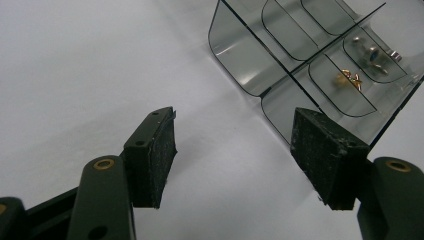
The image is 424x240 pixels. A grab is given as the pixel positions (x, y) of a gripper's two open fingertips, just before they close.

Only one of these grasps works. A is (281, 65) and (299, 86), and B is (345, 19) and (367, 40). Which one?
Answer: A

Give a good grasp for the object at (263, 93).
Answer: [[309, 44], [329, 64]]

